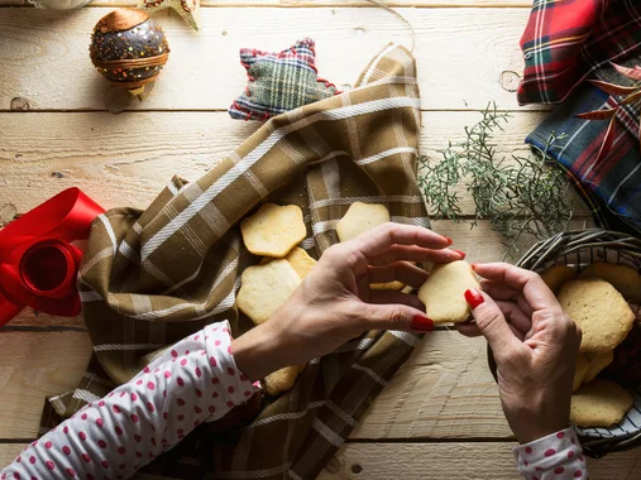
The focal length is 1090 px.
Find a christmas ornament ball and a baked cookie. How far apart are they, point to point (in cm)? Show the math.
Christmas ornament ball: at (128, 48), depth ≈ 111.0 cm
Baked cookie: at (640, 349), depth ≈ 106.4 cm
Gap in the image plane ≈ 59.5 cm
Depth gap = 111.0 - 106.4 = 4.6 cm
Total distance = sqrt(gap in the image plane^2 + depth gap^2) = sqrt(59.5^2 + 4.6^2) = 59.7 cm
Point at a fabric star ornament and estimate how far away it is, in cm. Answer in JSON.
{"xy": [280, 81], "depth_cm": 114.3}
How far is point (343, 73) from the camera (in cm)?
119.3
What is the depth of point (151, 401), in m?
1.02
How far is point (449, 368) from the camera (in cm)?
114.5
